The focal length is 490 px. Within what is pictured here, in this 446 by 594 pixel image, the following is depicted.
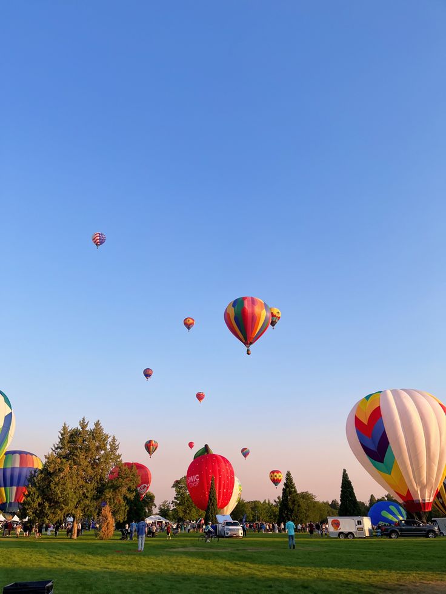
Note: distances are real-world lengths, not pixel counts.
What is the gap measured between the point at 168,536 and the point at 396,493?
75.2 feet

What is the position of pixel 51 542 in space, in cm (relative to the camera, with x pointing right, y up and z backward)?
(-1224, -1759, -3522)

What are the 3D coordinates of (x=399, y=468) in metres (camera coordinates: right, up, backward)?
(17.03, -16.59, -47.50)

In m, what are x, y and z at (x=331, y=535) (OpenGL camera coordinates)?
(10.05, -22.07, -45.53)

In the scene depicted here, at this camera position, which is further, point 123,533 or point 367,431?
point 367,431

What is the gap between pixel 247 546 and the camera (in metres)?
31.4

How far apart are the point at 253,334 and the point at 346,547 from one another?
24387 millimetres

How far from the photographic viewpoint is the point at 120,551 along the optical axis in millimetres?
27031

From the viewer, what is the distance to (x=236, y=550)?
2770 cm

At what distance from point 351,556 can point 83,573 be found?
13.7m

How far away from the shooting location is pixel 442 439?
47.8 m

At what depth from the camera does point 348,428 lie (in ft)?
177

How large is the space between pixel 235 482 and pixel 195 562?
48.5 meters

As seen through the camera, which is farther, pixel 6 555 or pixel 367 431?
pixel 367 431

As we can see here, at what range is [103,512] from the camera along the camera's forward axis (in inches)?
1686

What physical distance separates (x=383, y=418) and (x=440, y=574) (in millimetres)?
31848

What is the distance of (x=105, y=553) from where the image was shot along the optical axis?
83.3ft

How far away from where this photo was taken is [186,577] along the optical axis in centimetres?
1719

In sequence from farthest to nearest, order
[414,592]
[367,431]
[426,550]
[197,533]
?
[197,533]
[367,431]
[426,550]
[414,592]

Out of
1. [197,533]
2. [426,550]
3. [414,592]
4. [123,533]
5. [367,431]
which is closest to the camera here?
[414,592]

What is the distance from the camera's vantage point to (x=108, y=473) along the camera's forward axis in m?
46.8

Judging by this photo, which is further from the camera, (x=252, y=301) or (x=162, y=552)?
(x=252, y=301)

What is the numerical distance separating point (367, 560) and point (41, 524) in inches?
1261
